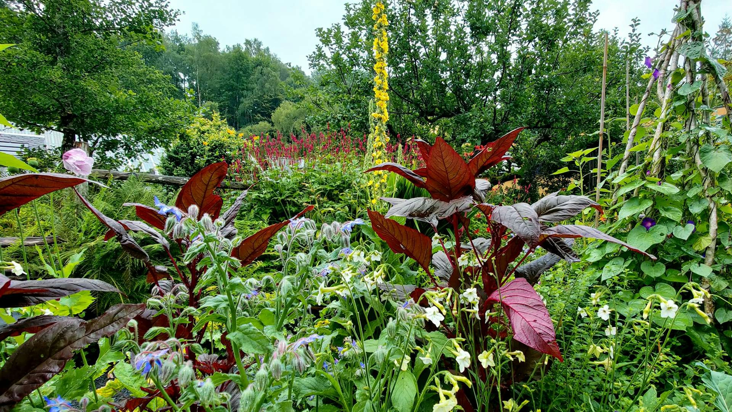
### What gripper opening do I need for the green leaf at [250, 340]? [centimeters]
4.1 centimeters.

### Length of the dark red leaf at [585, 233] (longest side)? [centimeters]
23.8 centimeters.

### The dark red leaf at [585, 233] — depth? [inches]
32.2 inches.

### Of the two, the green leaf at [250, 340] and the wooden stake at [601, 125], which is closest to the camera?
The green leaf.

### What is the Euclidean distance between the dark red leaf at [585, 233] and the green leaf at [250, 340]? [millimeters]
676 millimeters.

